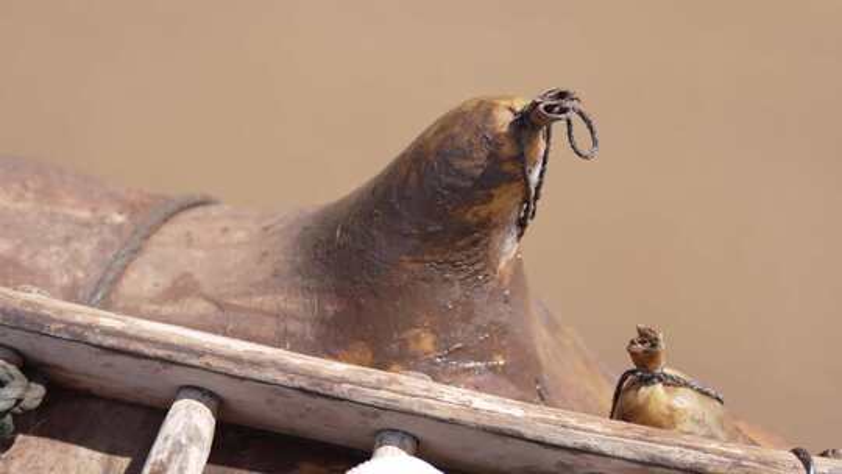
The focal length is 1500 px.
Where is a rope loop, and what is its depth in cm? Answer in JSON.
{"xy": [544, 120], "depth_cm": 136.8}
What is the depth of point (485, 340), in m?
1.473
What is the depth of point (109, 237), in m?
1.544
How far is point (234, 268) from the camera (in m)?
1.540
